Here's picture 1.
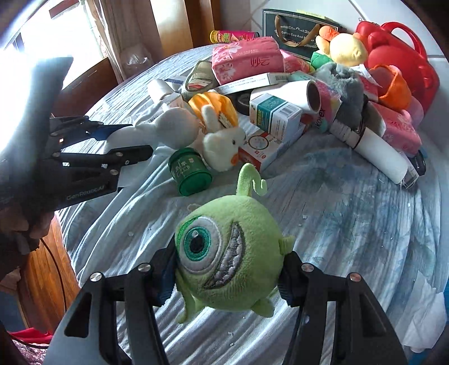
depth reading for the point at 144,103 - 13 in
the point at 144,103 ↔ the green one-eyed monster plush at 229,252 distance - 15 in
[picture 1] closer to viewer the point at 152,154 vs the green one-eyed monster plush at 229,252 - The green one-eyed monster plush at 229,252
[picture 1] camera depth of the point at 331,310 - 5 in
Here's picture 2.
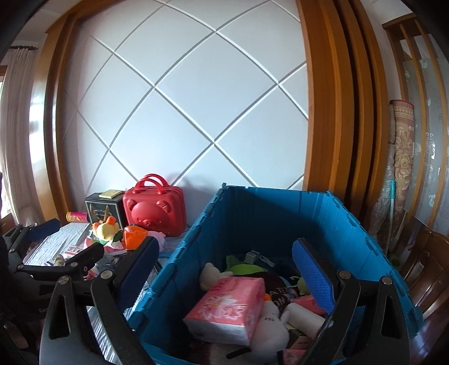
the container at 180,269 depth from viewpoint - 9 in
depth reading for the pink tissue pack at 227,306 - 7 in
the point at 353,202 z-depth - 27 in
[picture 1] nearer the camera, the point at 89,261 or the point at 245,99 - The point at 89,261
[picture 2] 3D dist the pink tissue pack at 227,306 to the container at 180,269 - 4 in
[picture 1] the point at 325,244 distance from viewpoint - 6 in
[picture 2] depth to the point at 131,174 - 33 in
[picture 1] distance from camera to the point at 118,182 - 6 in
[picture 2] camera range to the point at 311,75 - 22 in
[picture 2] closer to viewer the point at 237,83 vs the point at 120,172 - The point at 237,83
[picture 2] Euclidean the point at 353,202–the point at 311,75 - 25 in
